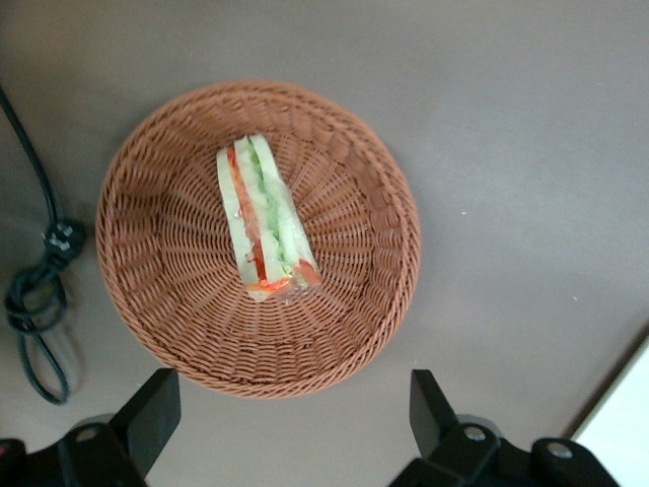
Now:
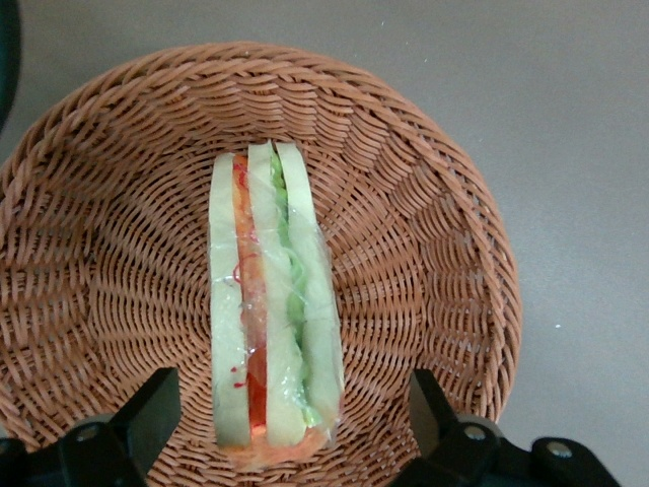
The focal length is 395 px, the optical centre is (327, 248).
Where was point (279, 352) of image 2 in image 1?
[266, 243]
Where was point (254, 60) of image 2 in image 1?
[223, 93]
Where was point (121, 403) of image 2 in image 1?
[196, 320]
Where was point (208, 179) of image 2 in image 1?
[215, 167]
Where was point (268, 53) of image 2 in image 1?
[230, 86]
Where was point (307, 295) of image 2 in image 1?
[278, 215]
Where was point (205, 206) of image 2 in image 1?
[217, 184]
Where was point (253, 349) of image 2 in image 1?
[253, 244]
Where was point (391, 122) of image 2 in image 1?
[309, 110]
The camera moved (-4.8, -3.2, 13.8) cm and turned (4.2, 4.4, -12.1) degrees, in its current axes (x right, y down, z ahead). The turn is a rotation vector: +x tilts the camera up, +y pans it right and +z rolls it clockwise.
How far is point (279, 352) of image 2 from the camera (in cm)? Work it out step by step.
In image 1: (266, 243)
Lens distortion: small
Without the rotation = (266, 243) rotated by (-4.2, -4.4, 12.1) degrees = (234, 256)
Shift in y = 256 - 352 = -96 px
Pixels from centre = 256 - 248 = 8 px
Depth = (focal length * move down - pixels from centre * move ahead) / shift = (395 * (-3.2) - 8 * 13.8) / (-96) = (-1264 - 110.4) / (-96) = -1374.4 / (-96) = 14.3 cm
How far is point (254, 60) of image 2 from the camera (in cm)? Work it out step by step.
In image 1: (223, 93)
Lens distortion: small
Without the rotation = (223, 93) rotated by (-4.2, -4.4, 12.1) degrees = (225, 101)
Shift in y = 101 - 60 = 41 px
Pixels from centre = 101 - 248 = -147 px
Depth = (focal length * move down - pixels from centre * move ahead) / shift = (395 * (-3.2) - (-147) * 13.8) / 41 = (-1264 - (-2028.6)) / 41 = 764.6 / 41 = 18.6 cm
